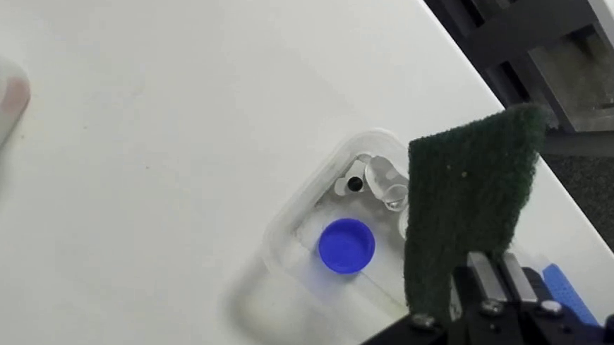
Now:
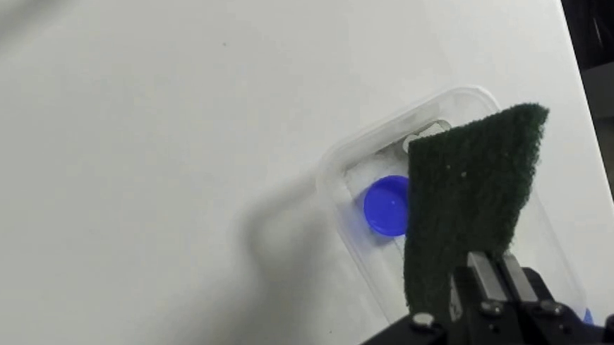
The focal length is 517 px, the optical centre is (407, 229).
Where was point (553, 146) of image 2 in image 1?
hidden
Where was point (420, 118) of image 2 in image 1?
[341, 162]
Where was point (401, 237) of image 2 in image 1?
[367, 267]
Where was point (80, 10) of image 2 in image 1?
[16, 188]
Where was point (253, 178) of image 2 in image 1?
[218, 268]
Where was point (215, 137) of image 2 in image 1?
[172, 246]
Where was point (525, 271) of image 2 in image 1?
on the gripper
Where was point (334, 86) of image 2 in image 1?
[254, 163]
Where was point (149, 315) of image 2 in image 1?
out of view
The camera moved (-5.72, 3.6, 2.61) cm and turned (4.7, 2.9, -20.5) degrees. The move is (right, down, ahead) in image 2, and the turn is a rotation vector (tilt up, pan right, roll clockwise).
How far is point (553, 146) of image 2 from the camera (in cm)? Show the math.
Match in image 1: hidden, so can't triangulate
Depth: about 34.9 cm
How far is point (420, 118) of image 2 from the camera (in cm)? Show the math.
Match in image 1: (341, 162)
Lens distortion: small
With the camera's turn undone = (341, 162) rotated by (-4.7, -2.9, 20.5) degrees = (336, 180)
Parallax in x = 336 - 420 = -84 px
Pixels from centre = 336 - 407 = -71 px
Depth = (focal length * move right - pixels from centre * move ahead) / parallax = (517 * (-5.72) - (-71) * 2.61) / (-84) = (-2957.24 - (-185.31)) / (-84) = -2771.93 / (-84) = 33.0 cm
